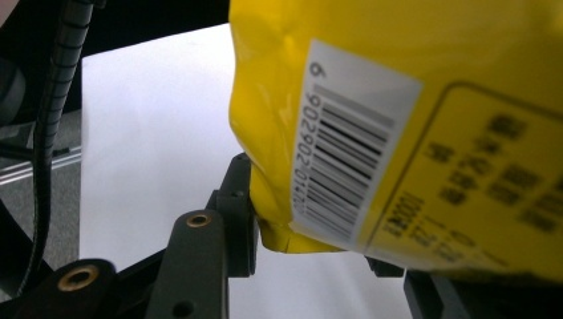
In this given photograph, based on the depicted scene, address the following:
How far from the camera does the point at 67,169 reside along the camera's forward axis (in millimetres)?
1114

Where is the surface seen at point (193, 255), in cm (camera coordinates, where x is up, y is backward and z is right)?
(-2.0, -6.1, -1.8)

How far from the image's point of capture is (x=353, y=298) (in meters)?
0.168

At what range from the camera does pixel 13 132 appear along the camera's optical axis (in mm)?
1198

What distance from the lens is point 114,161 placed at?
0.802 ft

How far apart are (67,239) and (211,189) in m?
0.986

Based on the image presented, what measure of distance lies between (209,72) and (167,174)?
136 millimetres

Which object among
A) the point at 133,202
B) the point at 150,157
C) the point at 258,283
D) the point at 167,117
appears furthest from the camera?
the point at 167,117

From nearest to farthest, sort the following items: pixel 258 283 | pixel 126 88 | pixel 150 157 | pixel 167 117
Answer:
pixel 258 283 < pixel 150 157 < pixel 167 117 < pixel 126 88

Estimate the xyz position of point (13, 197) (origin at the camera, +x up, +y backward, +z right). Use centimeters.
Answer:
(-13.3, -102.3, -95.2)

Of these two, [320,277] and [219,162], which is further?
[219,162]

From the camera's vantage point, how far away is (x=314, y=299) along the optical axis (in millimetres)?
168

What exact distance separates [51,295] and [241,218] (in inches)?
1.64

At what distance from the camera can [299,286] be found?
174mm

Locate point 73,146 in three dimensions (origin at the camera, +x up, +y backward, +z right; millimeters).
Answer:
(54, -1148, -829)

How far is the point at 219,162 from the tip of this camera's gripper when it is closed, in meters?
0.139

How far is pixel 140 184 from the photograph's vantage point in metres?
0.229

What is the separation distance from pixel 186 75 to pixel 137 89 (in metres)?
0.053

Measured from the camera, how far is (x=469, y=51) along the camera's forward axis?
0.034 metres

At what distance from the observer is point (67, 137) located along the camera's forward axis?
3.762 ft

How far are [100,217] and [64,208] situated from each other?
102.1cm

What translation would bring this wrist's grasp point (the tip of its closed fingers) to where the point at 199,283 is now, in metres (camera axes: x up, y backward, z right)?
(-0.015, 0.058, -0.024)

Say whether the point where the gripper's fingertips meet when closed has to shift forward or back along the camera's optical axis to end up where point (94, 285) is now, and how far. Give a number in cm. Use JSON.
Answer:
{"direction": "back", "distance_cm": 5.7}

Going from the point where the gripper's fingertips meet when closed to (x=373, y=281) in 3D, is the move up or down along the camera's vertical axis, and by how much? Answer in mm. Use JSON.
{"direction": "down", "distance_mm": 65}

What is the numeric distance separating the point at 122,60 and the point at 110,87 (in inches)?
1.96

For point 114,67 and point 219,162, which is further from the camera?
point 114,67

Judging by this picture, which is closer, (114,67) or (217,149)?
(217,149)
